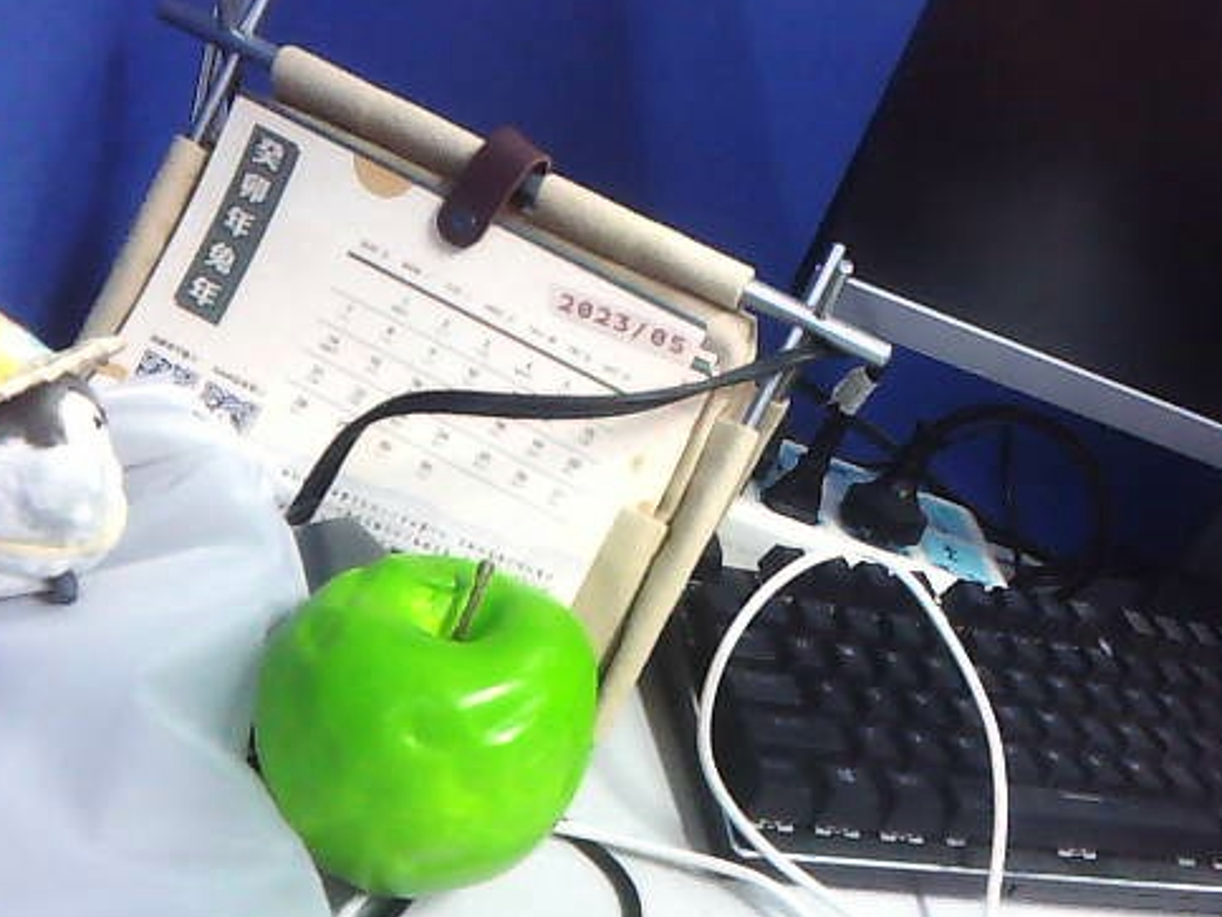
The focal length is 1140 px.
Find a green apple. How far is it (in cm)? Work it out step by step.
Location: (427, 701)
Edges: (408, 896), (439, 556)
Size in the image = sqrt((439 - 408)^2 + (896 - 556)^2) = 341 px
Physical size ≈ 8.1 cm
Distance from the camera = focal length * physical size / size in the image = 1140 * 8.1 / 341 = 27.1 cm
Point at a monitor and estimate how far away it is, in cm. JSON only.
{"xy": [1150, 190], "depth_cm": 39.4}
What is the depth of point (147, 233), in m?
0.351
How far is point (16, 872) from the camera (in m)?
0.211
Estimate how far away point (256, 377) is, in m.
0.348
